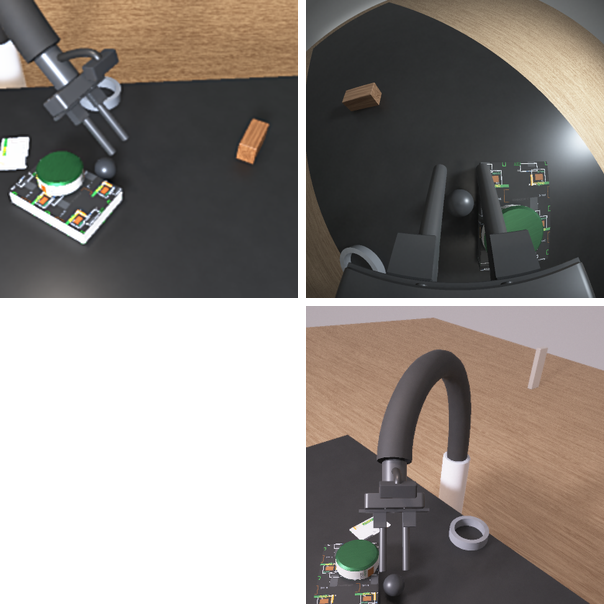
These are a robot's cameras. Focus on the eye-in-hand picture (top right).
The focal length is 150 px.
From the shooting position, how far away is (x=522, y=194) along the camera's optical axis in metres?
0.21

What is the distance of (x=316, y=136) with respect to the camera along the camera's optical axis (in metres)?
0.29

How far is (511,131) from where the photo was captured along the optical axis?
0.897ft

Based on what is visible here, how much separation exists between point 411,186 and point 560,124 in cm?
33.6

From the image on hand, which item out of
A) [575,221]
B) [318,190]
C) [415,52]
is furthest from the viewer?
[415,52]

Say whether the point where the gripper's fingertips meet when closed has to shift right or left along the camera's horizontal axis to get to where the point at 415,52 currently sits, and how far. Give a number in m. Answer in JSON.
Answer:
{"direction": "left", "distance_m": 0.120}

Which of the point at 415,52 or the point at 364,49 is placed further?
the point at 364,49

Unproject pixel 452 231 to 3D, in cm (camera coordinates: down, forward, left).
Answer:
(13.5, 22.2, 0.5)

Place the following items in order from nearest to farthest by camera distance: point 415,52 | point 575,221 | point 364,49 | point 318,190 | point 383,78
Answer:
point 575,221
point 318,190
point 383,78
point 415,52
point 364,49

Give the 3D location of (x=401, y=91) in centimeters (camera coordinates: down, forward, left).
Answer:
(-13.2, 31.2, 12.2)

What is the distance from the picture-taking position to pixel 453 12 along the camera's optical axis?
1575 millimetres

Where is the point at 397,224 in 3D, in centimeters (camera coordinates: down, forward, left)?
(13.1, 22.7, 10.2)

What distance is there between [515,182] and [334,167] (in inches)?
14.40

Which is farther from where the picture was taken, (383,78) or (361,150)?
(383,78)

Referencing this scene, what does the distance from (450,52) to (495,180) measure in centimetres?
34.5

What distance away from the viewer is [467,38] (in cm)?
37.3

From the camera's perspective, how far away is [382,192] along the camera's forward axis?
0.24 meters

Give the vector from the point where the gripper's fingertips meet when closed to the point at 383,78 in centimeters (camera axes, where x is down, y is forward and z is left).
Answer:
(-20.4, 18.3, 19.4)

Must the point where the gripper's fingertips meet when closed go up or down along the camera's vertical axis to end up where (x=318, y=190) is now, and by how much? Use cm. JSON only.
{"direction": "down", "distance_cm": 7.7}

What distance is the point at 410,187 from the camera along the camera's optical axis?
0.810 feet

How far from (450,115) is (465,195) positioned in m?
0.16

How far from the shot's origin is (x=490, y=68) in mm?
328

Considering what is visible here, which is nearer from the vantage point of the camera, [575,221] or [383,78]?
[575,221]

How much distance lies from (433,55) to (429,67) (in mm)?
54

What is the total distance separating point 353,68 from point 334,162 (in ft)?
1.02

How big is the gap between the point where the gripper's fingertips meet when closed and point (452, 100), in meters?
0.19

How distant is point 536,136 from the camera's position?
0.27 m
